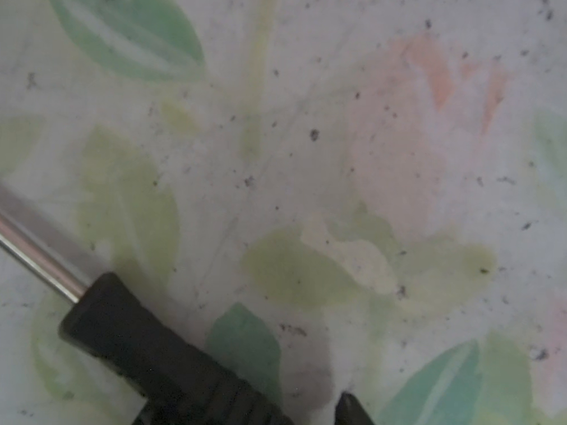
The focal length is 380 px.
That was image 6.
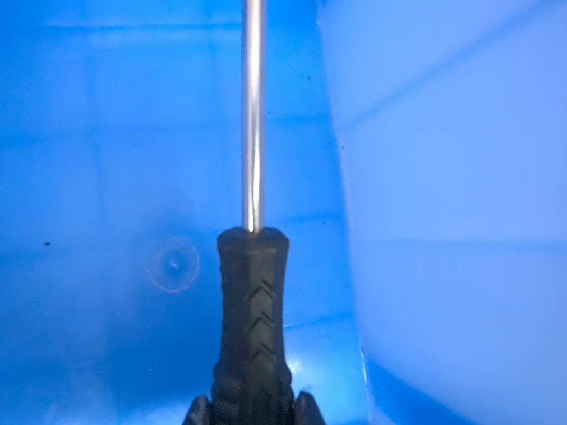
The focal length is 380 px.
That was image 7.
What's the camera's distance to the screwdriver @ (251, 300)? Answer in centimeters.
7.9
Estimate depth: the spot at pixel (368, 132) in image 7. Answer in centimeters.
12.1
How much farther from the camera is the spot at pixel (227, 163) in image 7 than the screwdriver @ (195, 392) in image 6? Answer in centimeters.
5.0
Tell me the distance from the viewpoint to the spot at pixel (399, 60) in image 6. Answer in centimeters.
9.1
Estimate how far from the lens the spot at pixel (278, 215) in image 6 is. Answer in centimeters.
9.3
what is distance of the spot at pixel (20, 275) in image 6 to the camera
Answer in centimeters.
8.4
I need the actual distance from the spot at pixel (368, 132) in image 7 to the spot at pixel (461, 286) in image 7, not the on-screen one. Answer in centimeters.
5.2
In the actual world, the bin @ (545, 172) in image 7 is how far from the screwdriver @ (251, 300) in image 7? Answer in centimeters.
5.8
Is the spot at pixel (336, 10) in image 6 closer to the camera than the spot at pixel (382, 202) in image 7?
yes
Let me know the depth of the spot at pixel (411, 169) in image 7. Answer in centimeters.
10.3
